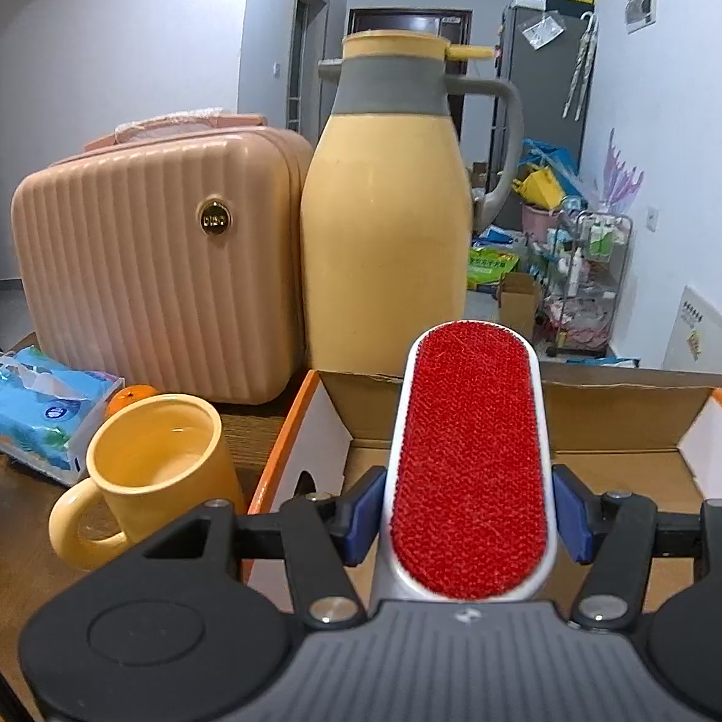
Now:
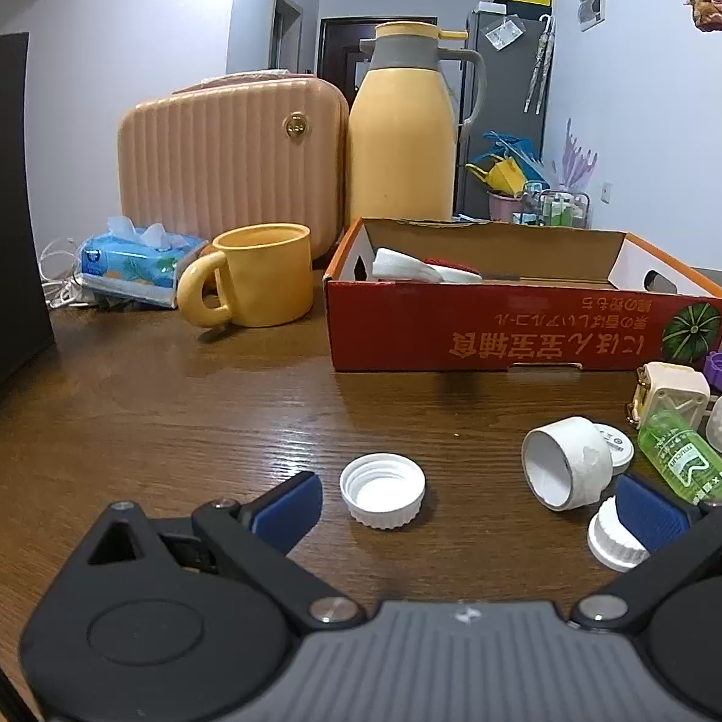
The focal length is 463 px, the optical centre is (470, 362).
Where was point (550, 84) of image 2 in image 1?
[592, 88]
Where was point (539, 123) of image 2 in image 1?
[578, 131]
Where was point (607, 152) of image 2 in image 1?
[654, 174]
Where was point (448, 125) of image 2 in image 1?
[459, 204]
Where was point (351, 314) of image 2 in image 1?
hidden
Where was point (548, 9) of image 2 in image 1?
[590, 6]
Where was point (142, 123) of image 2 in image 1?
[31, 205]
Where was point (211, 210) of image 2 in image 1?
[122, 327]
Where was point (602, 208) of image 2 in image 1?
[647, 236]
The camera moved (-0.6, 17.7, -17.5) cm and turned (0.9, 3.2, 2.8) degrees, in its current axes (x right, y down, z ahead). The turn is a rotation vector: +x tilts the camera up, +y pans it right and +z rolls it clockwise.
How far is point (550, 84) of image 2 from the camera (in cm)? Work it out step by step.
Same point in image 1: (592, 88)
Lens distortion: too large to triangulate
Depth ≈ 260.0 cm
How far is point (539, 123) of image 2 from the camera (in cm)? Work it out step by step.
Same point in image 1: (578, 131)
Lens distortion: too large to triangulate
Depth ≈ 278.4 cm
